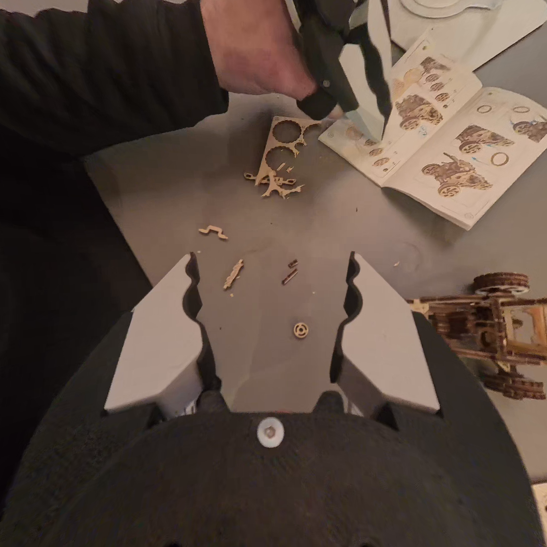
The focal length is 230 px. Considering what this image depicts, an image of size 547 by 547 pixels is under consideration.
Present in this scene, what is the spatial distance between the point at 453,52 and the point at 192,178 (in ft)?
1.095

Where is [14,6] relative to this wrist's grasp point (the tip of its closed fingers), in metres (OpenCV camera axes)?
(-0.393, -0.389, 0.195)

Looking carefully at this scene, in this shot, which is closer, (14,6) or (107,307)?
(107,307)

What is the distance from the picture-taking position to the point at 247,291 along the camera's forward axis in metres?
0.221

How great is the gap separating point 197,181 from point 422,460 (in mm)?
276

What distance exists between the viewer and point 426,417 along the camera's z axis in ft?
0.184

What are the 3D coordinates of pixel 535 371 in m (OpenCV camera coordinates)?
(0.214, 0.080, 0.188)

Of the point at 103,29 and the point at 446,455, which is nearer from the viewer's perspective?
the point at 446,455

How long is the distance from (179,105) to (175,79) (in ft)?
0.065

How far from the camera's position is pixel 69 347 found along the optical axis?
0.197m

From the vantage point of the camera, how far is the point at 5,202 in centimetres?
25.0

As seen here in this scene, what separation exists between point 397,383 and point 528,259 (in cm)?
25.0

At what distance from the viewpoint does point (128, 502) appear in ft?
0.131

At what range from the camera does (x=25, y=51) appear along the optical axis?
0.173 m

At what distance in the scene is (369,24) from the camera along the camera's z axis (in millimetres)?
177

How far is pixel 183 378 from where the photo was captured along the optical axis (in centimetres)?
6.5

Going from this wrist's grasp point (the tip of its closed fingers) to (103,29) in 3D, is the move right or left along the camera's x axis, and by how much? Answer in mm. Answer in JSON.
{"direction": "left", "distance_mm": 126}

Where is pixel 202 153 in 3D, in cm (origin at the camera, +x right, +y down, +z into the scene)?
(-8.1, -13.8, 26.3)

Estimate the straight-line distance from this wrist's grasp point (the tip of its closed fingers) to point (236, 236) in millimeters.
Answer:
95

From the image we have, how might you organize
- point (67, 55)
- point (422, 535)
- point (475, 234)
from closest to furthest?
point (422, 535) → point (67, 55) → point (475, 234)

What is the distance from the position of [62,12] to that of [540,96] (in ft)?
1.488

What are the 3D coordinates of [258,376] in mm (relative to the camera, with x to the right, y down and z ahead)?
(-13, 91, 203)

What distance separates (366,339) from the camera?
0.076 m

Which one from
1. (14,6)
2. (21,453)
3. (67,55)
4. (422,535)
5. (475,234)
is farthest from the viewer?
(14,6)

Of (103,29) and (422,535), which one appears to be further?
(103,29)

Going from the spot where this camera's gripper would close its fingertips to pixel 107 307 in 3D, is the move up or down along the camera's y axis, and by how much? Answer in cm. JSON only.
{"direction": "down", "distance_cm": 4.8}

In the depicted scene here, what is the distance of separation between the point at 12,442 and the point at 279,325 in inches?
7.79
